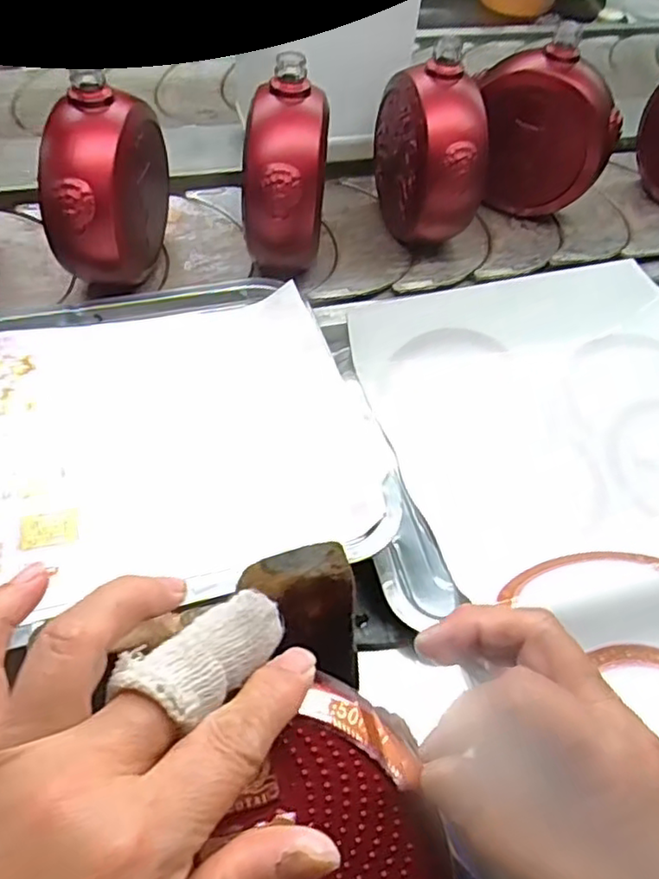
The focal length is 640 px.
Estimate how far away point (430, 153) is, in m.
0.523
